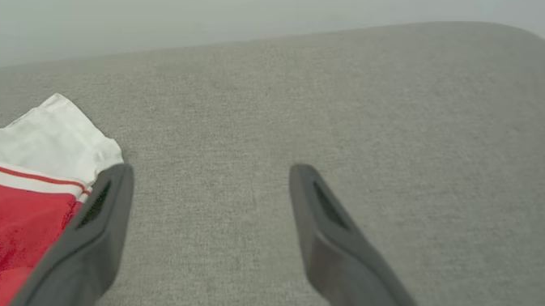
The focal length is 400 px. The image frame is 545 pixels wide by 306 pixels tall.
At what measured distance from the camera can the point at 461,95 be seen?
35.1cm

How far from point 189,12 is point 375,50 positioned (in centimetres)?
28.5

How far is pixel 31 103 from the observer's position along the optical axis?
0.348 m

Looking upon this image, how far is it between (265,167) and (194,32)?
370mm

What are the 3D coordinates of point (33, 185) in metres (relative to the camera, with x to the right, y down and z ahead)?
(-0.146, 0.020, 0.223)

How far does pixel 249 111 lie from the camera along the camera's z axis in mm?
331

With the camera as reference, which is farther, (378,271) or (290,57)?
(290,57)

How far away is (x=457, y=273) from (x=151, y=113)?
247mm

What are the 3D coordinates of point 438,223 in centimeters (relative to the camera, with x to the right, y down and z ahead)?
(9.8, 4.3, 25.7)

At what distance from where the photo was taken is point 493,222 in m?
0.259

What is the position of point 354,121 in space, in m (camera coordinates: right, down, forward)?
(0.062, -0.025, 0.321)

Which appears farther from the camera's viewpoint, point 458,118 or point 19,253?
point 458,118

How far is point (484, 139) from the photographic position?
31.1 cm

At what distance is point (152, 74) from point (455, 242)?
294 mm

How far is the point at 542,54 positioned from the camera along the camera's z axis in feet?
1.365

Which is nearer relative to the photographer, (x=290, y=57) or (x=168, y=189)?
(x=168, y=189)

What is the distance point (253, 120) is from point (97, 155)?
126 millimetres

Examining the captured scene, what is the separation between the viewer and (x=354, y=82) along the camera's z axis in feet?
1.186

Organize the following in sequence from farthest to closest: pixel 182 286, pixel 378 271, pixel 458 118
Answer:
pixel 458 118
pixel 182 286
pixel 378 271

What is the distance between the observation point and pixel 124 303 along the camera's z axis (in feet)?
0.688

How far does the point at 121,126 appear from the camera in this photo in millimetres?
317

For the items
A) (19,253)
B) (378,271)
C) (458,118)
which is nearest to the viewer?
(378,271)

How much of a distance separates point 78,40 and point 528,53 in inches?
22.02
